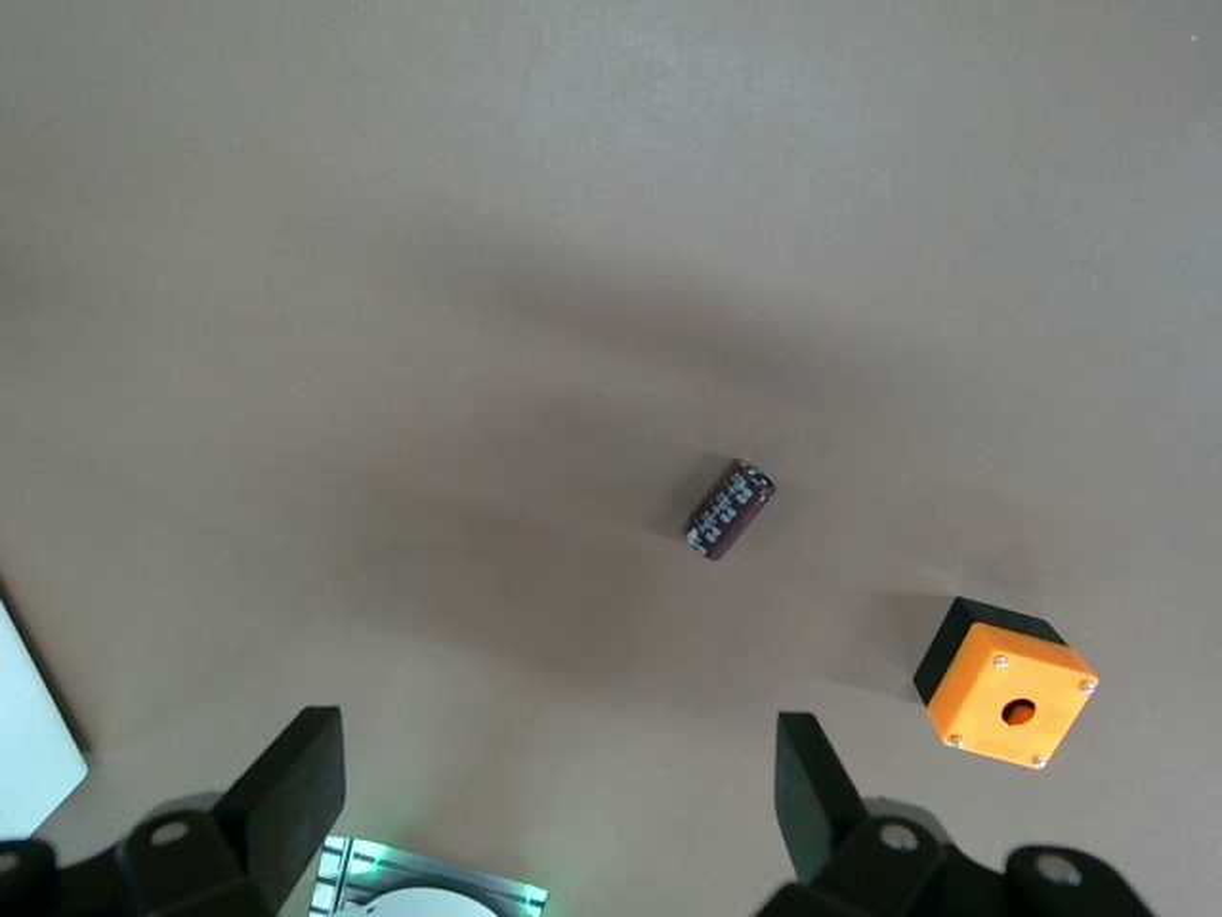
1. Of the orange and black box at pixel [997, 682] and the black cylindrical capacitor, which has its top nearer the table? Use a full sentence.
Of the orange and black box at pixel [997, 682] and the black cylindrical capacitor, the black cylindrical capacitor is less tall.
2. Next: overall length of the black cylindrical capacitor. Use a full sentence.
The true length of the black cylindrical capacitor, not its pixel size, is 0.066 m.
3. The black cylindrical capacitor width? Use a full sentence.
The real width of the black cylindrical capacitor is roughly 0.032 m.
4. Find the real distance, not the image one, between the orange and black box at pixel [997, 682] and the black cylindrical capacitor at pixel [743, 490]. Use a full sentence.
A string stretched from the orange and black box at pixel [997, 682] to the black cylindrical capacitor at pixel [743, 490] would measure 0.200 m.
